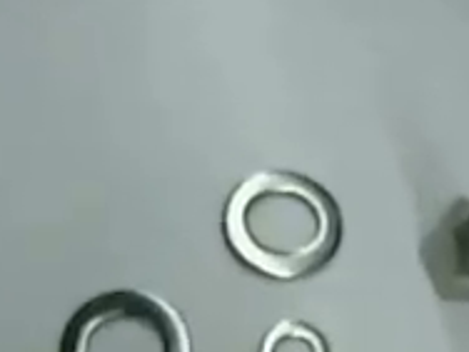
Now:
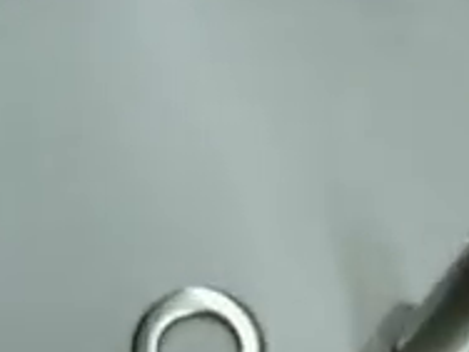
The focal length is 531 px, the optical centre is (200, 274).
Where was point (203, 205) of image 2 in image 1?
[286, 106]
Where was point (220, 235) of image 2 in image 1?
[301, 132]
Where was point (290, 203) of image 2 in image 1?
[363, 113]
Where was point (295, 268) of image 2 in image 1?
[367, 165]
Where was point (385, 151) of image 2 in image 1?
[445, 83]
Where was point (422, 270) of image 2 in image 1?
out of view
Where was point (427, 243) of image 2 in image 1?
out of view
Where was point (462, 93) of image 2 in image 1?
out of view
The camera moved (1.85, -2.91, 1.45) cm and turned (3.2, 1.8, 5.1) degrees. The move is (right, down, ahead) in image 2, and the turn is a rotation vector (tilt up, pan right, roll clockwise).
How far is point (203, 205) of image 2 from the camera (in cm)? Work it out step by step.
Same point in image 1: (286, 106)
Lens distortion: too large to triangulate
Depth ≈ 16.7 cm
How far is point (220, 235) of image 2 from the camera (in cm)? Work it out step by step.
Same point in image 1: (301, 132)
Lens distortion: too large to triangulate
Depth ≈ 16.1 cm
